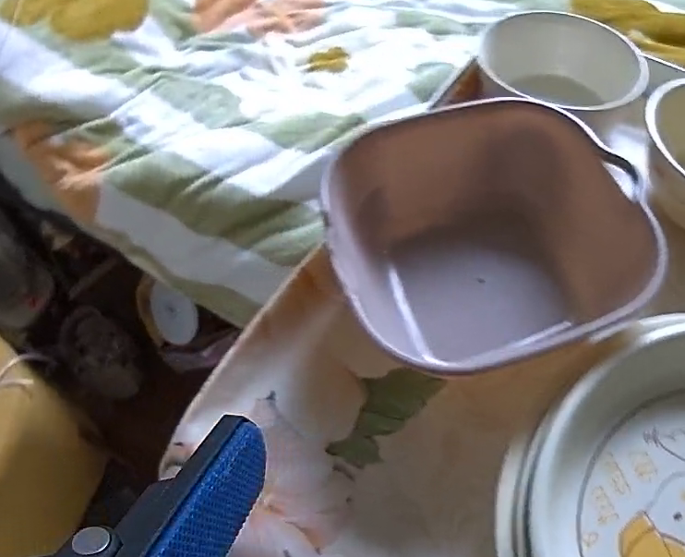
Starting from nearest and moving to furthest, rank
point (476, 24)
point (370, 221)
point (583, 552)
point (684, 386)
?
point (583, 552)
point (684, 386)
point (370, 221)
point (476, 24)

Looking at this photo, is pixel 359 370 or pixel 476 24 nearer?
pixel 359 370

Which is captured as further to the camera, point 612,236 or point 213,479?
point 612,236

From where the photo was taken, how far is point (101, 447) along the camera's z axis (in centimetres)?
88.8

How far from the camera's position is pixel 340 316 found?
30.3 cm

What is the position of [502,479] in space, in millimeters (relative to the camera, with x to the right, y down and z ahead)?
(62, 82, 214)

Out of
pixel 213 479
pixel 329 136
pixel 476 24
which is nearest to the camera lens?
pixel 213 479

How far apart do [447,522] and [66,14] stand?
855 millimetres

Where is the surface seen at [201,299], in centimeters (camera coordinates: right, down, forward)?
(-18.3, 2.7, 71.7)

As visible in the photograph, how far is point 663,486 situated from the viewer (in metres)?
0.208

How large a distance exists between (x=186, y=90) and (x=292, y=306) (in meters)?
0.561

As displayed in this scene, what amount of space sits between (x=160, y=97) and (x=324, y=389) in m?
0.604

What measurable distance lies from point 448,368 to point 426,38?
2.119 ft

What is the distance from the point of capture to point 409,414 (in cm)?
26.9

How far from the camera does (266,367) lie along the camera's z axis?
28.9 cm

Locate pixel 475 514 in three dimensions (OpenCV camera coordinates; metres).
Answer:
(0.056, 0.107, 0.236)

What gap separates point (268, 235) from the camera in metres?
0.630

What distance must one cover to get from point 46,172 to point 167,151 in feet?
0.698

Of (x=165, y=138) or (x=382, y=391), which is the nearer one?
(x=382, y=391)

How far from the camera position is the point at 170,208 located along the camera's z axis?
66.5 cm

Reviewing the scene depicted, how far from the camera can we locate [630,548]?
19.7 cm

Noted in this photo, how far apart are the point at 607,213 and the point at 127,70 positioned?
708mm

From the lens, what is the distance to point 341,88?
708 millimetres
